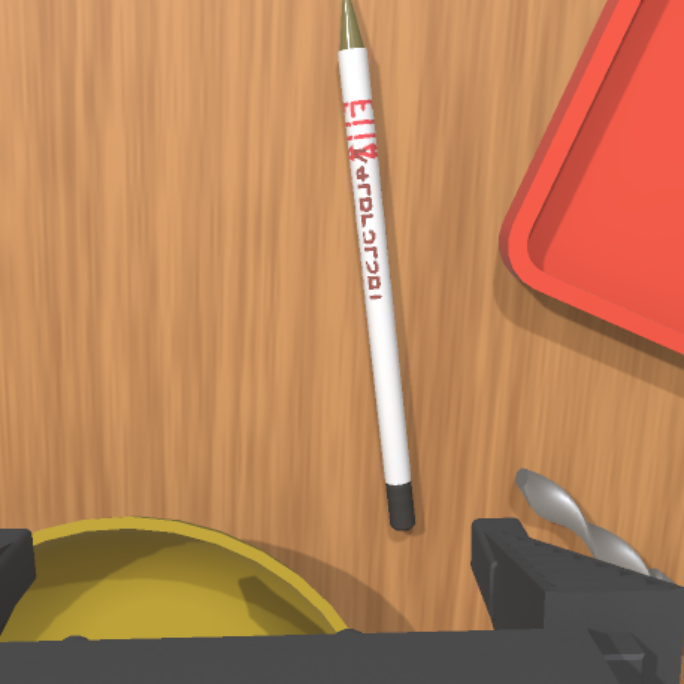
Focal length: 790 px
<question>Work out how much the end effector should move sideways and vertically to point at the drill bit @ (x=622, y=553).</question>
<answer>right 9.4cm; down 2.9cm</answer>
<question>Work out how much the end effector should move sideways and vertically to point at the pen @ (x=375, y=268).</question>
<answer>right 2.6cm; up 4.9cm</answer>
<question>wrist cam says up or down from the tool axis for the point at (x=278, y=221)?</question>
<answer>up</answer>
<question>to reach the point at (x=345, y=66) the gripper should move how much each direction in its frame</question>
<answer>right 1.9cm; up 9.7cm; forward 5.6cm</answer>
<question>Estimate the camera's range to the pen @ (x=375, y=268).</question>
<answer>19.7cm</answer>
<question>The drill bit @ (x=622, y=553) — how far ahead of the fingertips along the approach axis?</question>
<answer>5.7cm</answer>
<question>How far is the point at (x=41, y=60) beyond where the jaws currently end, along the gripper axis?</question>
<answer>6.4cm</answer>
